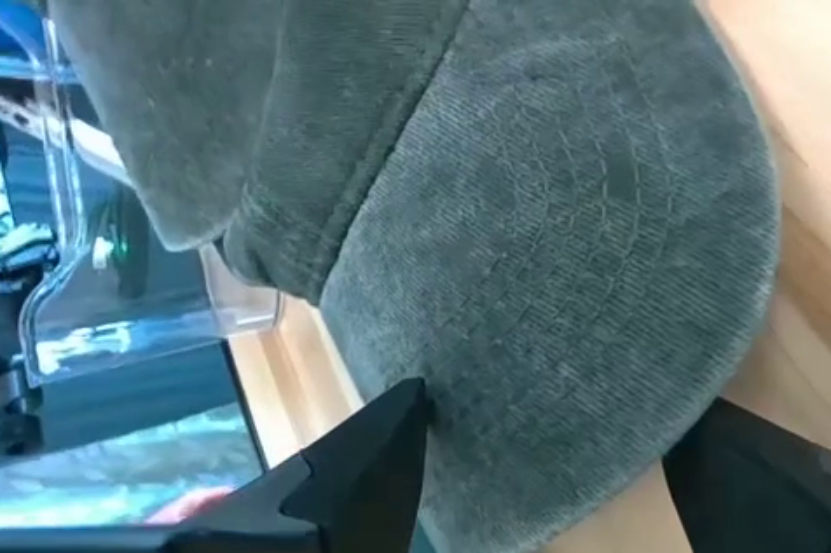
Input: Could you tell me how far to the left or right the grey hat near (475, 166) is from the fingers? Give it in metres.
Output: Should be 0.015 metres to the left.
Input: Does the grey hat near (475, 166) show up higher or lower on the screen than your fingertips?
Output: The grey hat near (475, 166) is higher in the camera image.
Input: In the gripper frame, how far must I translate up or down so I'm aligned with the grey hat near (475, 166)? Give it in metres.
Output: Shift 0.043 metres up.
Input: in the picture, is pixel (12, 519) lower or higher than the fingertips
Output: Pixel (12, 519) is lower in the picture.
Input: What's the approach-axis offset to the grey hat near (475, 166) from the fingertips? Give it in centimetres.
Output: Roughly 2.3 centimetres.
